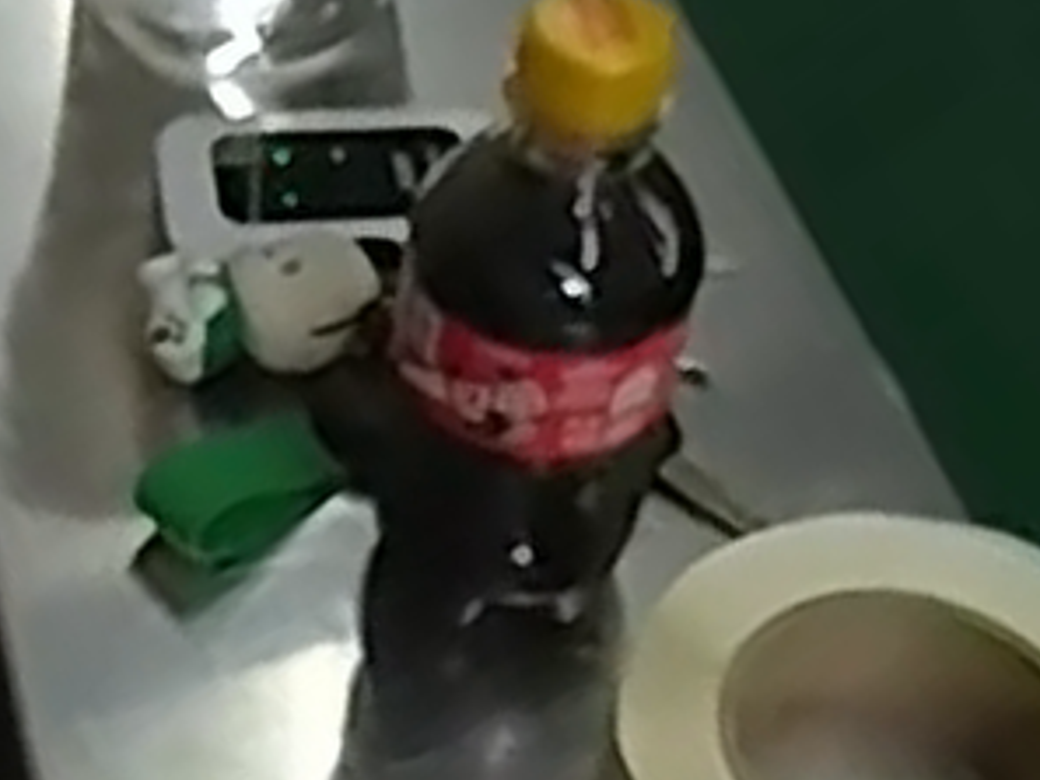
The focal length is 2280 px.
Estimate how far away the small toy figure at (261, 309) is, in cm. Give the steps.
Edge pixels: (144, 322), (381, 295)
True size ≈ 6.1 cm
Size in pixels = √((381 − 144)² + (322 − 295)²) = 239 px
Depth = focal length × true size ÷ size in pixels = 2280 × 6.1 ÷ 239 = 58.2 cm
